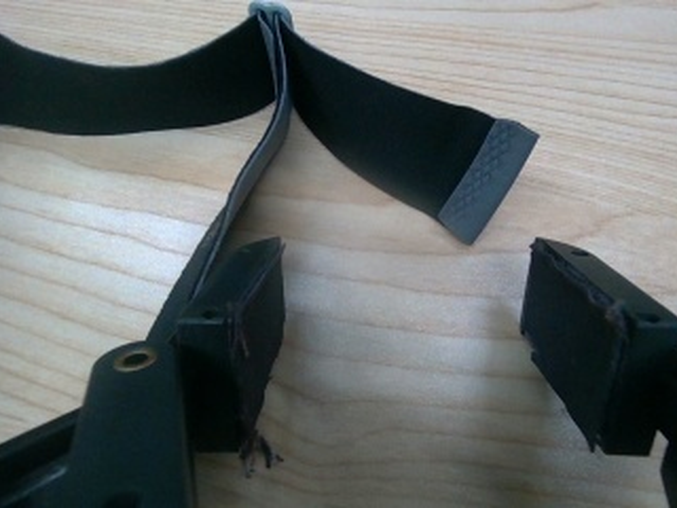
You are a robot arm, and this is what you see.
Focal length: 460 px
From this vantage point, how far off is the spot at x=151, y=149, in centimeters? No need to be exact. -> 14 cm
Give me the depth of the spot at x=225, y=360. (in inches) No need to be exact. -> 3 in
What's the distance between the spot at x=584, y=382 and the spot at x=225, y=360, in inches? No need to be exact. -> 2 in
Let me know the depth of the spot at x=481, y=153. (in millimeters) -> 109 mm
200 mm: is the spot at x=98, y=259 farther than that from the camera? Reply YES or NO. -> NO
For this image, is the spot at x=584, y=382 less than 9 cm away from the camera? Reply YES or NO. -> YES
